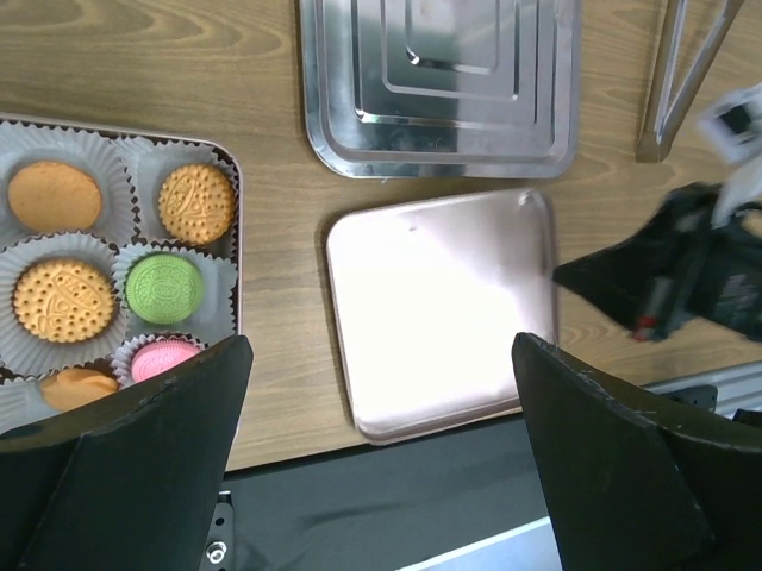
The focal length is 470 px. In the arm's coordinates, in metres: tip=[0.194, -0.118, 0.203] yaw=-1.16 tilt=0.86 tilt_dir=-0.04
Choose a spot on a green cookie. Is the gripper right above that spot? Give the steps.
Green cookie: pixel (164, 284)
Spot straight below the gripper: (255, 276)
Error right in the image ≈ -0.058 m
Error up in the image ≈ 0.000 m
Image right, in the arm's axes = (cos(yaw), sin(yaw)) = (cos(-1.16), sin(-1.16)) = (0.399, -0.917)
Image up, in the arm's axes = (-sin(yaw), cos(yaw)) = (0.917, 0.399)
Move = error right × image right + error up × image up = -0.058 × (0.399, -0.917) + 0.000 × (0.917, 0.399) = (-0.023, 0.053) m
New position = tip + move = (0.194, -0.118) + (-0.023, 0.053) = (0.171, -0.065) m
Distance to move = √((-0.023)² + 0.053²) = 0.058 m
Lined up (within 0.02 m)? 0.058 ≥ 0.02, so no
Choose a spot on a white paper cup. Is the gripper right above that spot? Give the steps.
White paper cup: pixel (212, 321)
Spot straight below the gripper: (255, 276)
Error right in the image ≈ -0.032 m
Error up in the image ≈ -0.026 m
Image right, in the arm's axes = (cos(yaw), sin(yaw)) = (cos(-1.16), sin(-1.16)) = (0.399, -0.917)
Image up, in the arm's axes = (-sin(yaw), cos(yaw)) = (0.917, 0.399)
Move = error right × image right + error up × image up = -0.032 × (0.399, -0.917) + (-0.026) × (0.917, 0.399) = (-0.037, 0.019) m
New position = tip + move = (0.194, -0.118) + (-0.037, 0.019) = (0.157, -0.099) m
Distance to move = √((-0.037)² + 0.019²) = 0.042 m
Lined up (within 0.02 m)? 0.042 ≥ 0.02, so no
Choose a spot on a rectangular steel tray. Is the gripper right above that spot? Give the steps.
Rectangular steel tray: pixel (424, 88)
Spot straight below the gripper: (255, 276)
Error right in the image ≈ 0.133 m
Error up in the image ≈ 0.137 m
Image right, in the arm's axes = (cos(yaw), sin(yaw)) = (cos(-1.16), sin(-1.16)) = (0.399, -0.917)
Image up, in the arm's axes = (-sin(yaw), cos(yaw)) = (0.917, 0.399)
Move = error right × image right + error up × image up = 0.133 × (0.399, -0.917) + 0.137 × (0.917, 0.399) = (0.179, -0.067) m
New position = tip + move = (0.194, -0.118) + (0.179, -0.067) = (0.373, -0.185) m
Distance to move = √(0.179² + (-0.067)²) = 0.191 m
Lined up (within 0.02 m)? 0.191 ≥ 0.02, so no
